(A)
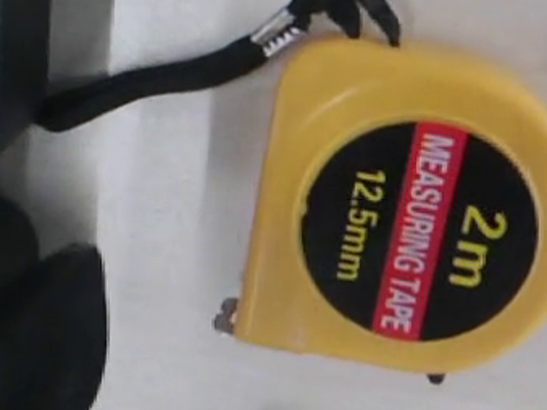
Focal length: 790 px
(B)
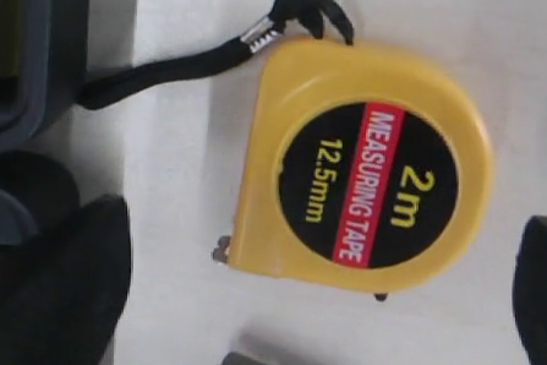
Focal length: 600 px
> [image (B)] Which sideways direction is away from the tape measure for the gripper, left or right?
Left
